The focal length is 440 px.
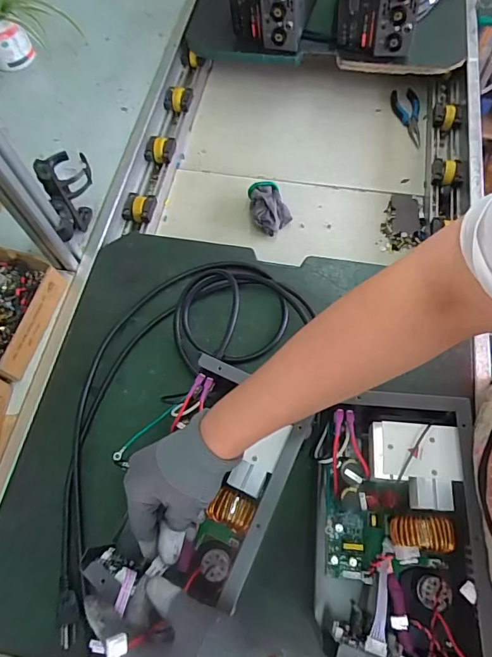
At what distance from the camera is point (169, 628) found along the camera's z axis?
1.148 ft

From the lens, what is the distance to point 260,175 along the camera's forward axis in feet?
2.893

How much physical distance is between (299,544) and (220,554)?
150 millimetres

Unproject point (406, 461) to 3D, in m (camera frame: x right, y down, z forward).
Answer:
(0.158, 0.131, 0.430)

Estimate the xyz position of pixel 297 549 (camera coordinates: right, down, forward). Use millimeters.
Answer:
(65, 278, 550)

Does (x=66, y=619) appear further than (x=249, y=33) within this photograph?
No

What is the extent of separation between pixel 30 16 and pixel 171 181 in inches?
16.64

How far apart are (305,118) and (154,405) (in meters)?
0.685

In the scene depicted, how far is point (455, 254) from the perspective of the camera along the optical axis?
0.300 m

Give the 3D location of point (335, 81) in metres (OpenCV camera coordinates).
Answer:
(0.201, -0.554, 0.981)

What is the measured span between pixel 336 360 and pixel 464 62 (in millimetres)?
869

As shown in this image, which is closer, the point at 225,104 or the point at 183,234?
the point at 183,234

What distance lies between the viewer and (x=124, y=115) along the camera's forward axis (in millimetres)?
871

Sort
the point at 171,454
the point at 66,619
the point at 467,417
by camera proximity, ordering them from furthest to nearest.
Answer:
the point at 66,619, the point at 467,417, the point at 171,454

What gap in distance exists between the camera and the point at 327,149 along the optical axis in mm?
903

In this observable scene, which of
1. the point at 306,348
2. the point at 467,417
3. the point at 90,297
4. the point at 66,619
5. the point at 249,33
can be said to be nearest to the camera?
the point at 306,348

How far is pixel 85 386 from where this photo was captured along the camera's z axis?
0.628m

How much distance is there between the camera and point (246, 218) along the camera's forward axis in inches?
33.32

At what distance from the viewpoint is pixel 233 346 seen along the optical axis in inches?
25.28

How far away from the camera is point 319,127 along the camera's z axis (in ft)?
3.031

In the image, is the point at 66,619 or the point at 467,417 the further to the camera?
the point at 66,619

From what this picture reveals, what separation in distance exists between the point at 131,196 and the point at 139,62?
1.101 feet

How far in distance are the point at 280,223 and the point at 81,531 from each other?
588mm
